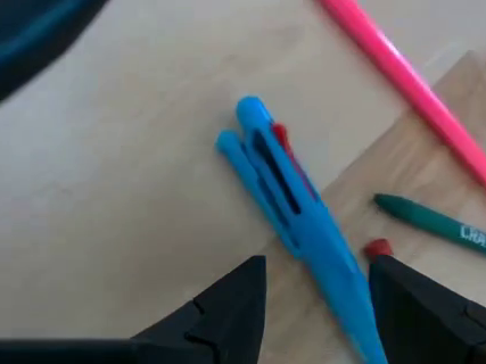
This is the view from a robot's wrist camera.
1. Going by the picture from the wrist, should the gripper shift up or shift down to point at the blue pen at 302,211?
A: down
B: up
B
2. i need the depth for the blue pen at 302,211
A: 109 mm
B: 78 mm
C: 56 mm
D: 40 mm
A
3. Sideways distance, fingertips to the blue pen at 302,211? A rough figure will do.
6 mm left
